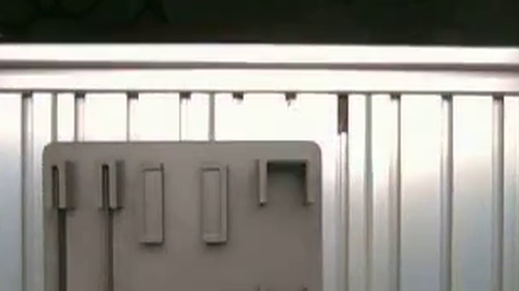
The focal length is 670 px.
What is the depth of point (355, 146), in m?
0.51
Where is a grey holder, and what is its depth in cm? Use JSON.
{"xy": [178, 242], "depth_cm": 49.6}
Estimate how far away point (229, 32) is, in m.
1.32
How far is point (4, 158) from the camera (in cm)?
50.2
